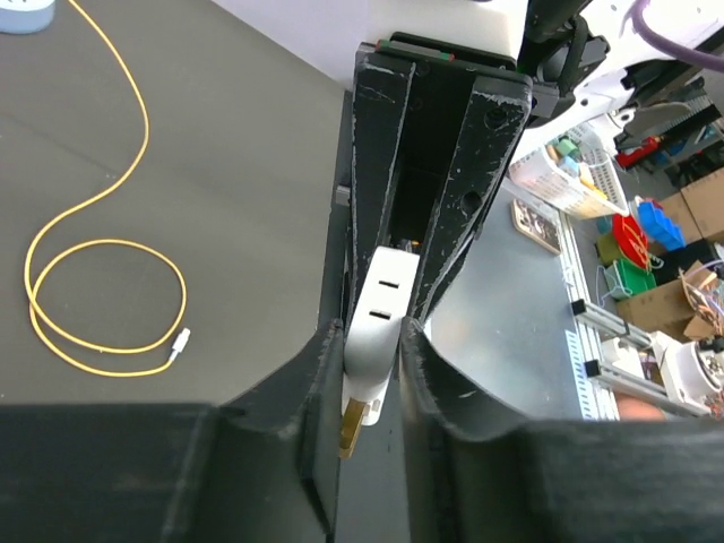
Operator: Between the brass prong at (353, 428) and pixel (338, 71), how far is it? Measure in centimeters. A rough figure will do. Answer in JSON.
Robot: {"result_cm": 73}
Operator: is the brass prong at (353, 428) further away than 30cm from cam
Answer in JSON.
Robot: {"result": false}
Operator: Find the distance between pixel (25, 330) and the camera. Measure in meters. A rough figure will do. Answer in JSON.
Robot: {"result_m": 0.33}
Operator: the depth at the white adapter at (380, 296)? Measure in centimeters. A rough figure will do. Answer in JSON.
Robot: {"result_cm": 15}
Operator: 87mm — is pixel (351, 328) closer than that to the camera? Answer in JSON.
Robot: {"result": false}
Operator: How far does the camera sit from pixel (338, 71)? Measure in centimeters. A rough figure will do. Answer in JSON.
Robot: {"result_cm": 76}
